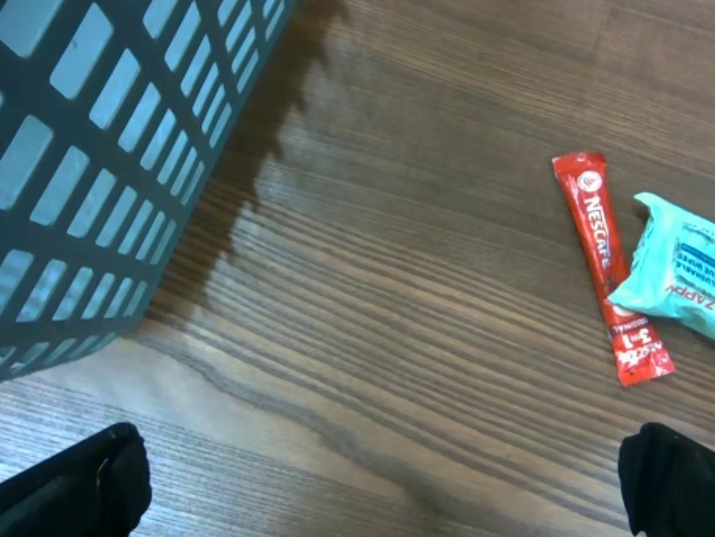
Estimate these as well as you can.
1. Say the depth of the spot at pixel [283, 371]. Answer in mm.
It's about 318 millimetres away.
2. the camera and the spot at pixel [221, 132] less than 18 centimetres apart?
No.
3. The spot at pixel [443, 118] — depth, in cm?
34.1 centimetres.
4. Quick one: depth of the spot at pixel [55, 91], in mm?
150 millimetres, roughly.
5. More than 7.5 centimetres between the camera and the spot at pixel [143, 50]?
Yes.
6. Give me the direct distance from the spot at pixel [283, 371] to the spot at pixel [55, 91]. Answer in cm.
Just about 20.7 centimetres.
